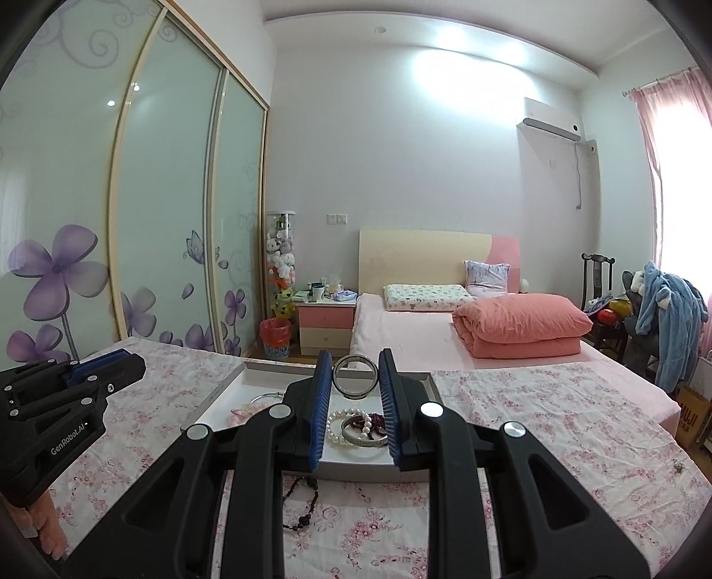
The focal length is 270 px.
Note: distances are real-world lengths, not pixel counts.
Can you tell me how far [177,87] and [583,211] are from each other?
3.63 metres

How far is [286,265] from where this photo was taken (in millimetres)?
2215

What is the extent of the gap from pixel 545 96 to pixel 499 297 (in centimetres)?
258.7

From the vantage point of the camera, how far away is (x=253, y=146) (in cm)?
201.6

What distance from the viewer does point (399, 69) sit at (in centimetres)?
200.3

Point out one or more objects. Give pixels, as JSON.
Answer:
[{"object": "pearl bracelet", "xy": [330, 434]}, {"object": "silver ring", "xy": [354, 377]}]

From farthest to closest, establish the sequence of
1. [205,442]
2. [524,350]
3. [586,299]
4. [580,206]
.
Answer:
[580,206], [586,299], [524,350], [205,442]

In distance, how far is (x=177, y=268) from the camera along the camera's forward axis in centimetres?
125.8

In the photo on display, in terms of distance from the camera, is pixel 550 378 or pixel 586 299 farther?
pixel 586 299

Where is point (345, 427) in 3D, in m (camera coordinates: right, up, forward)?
(-0.014, -0.182, 0.330)

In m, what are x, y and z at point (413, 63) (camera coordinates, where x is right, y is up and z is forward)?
(0.564, 2.207, 1.978)

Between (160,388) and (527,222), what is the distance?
9.268 ft

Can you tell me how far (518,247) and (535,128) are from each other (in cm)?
133.1

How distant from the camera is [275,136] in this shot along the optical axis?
2.20m

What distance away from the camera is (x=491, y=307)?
1244 mm

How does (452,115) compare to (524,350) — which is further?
(452,115)

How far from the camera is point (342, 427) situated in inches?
12.48

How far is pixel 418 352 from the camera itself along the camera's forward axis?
1282 mm
